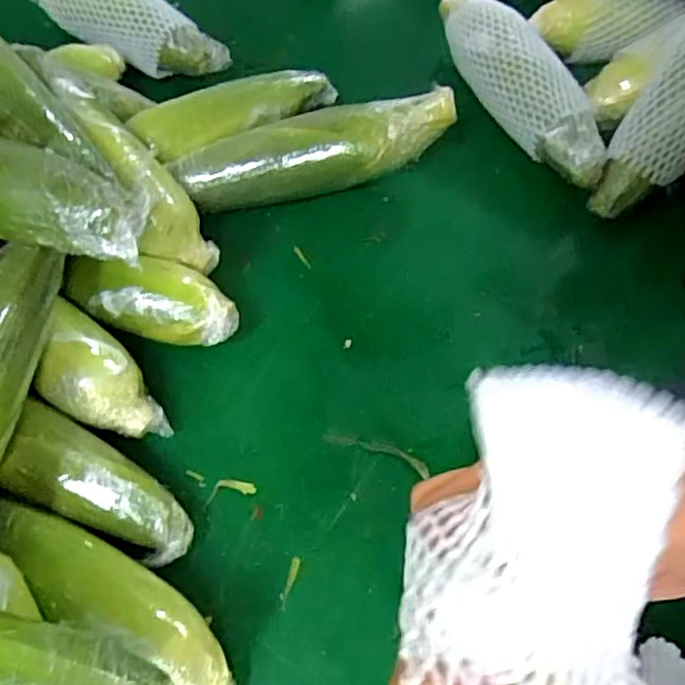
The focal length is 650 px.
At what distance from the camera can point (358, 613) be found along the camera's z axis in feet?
1.45

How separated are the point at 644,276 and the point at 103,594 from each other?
47.0cm

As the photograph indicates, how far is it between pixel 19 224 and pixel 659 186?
50.7 centimetres

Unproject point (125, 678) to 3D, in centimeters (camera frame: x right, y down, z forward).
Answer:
(-10.0, 15.4, 30.4)

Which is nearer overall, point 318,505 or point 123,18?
point 318,505

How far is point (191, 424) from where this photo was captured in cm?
48.7

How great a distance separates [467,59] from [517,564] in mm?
532

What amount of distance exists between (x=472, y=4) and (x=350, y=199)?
0.779ft

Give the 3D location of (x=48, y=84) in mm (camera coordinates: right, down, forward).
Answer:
(-227, -199, 486)

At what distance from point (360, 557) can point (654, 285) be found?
324 mm

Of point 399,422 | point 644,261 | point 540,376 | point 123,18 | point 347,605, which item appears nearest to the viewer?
point 540,376

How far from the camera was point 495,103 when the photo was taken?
0.61m

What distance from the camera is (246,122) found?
1.945ft

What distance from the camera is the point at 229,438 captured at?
48.9 cm

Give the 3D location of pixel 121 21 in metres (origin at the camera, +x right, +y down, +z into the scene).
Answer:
(-0.229, -0.333, 0.650)

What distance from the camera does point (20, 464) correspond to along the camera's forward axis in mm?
423

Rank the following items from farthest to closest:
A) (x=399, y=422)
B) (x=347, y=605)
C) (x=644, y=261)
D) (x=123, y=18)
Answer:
(x=123, y=18) → (x=644, y=261) → (x=399, y=422) → (x=347, y=605)

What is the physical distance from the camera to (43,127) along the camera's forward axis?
18.00 inches

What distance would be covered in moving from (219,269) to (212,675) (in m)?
0.30

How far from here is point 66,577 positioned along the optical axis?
1.291 feet

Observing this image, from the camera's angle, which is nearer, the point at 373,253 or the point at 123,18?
the point at 373,253

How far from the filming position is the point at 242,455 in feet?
1.59

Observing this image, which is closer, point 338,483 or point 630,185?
point 338,483
